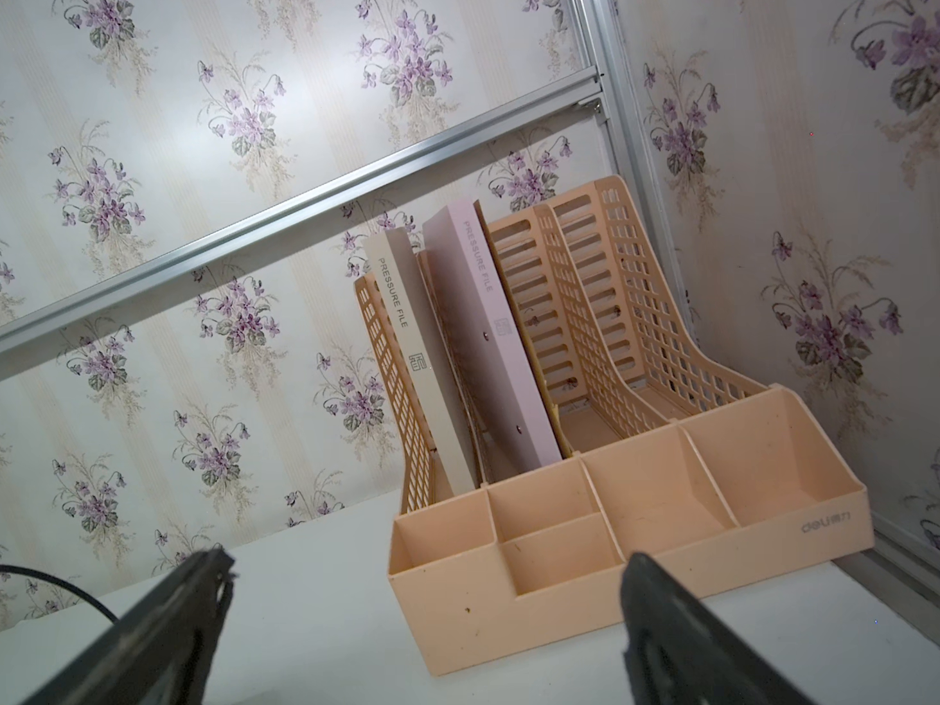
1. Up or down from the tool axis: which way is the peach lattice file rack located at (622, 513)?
down
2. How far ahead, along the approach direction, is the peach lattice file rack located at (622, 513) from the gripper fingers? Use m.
0.192 metres
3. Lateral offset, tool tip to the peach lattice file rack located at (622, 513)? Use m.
0.172 metres right
